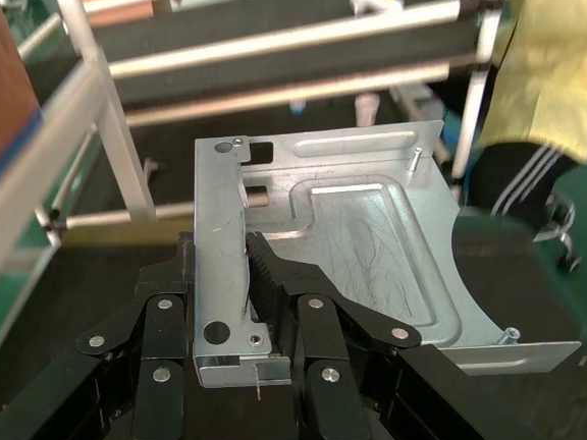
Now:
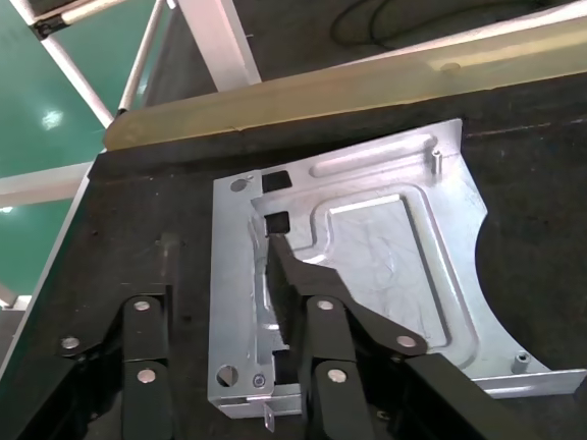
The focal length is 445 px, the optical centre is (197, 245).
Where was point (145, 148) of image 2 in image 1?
[91, 244]
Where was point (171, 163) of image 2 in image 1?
[105, 254]
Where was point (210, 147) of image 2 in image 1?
[127, 248]
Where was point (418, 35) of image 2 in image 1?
hidden
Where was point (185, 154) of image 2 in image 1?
[114, 250]
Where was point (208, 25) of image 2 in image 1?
[133, 183]
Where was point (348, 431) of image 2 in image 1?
on the gripper
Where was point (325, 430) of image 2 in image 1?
on the gripper
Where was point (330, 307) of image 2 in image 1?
on the gripper
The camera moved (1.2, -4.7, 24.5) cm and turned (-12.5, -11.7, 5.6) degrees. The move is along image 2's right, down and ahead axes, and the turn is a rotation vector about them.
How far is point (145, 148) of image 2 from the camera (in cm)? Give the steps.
Same point in image 1: (91, 244)
Lens distortion: small
With the camera's turn undone = (91, 244) rotated by (12.5, 11.7, -5.6) degrees = (178, 153)
Shift in x = 178 − 145 = 33 px
Pixels from centre = 178 − 197 = -19 px
Depth = (focal length × move right − pixels from centre × move ahead) ÷ shift = (445 × 1.2 − (-19) × 24.5) ÷ 33 = (534 − (-465.5)) ÷ 33 = 999.5 ÷ 33 = 30.3 cm
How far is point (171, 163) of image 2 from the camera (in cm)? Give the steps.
Same point in image 1: (105, 254)
Lens distortion: small
With the camera's turn undone = (105, 254) rotated by (12.5, 11.7, -5.6) degrees = (193, 161)
Shift in x = 193 − 171 = 22 px
Pixels from centre = 193 − 197 = -4 px
Depth = (focal length × move right − pixels from centre × move ahead) ÷ shift = (445 × 1.2 − (-4) × 24.5) ÷ 22 = (534 − (-98)) ÷ 22 = 632 ÷ 22 = 28.7 cm
